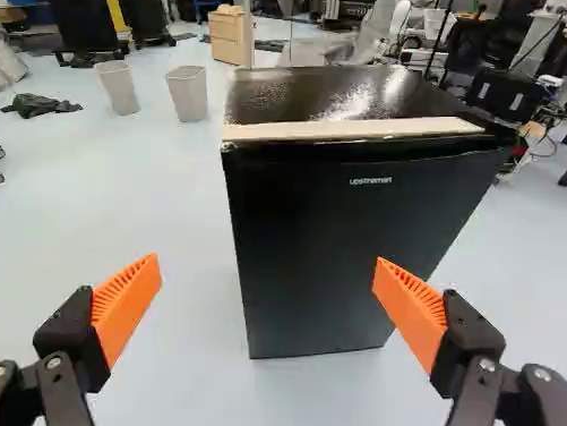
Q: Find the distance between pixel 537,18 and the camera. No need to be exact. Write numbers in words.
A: fifty-five inches
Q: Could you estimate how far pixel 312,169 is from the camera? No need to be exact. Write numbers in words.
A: seventeen inches
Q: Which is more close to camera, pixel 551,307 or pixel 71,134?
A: pixel 551,307
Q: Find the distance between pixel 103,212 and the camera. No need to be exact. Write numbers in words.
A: fifty-four inches
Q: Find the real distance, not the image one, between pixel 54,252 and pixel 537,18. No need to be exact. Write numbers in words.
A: one hundred five inches
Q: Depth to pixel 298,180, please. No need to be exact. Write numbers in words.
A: seventeen inches
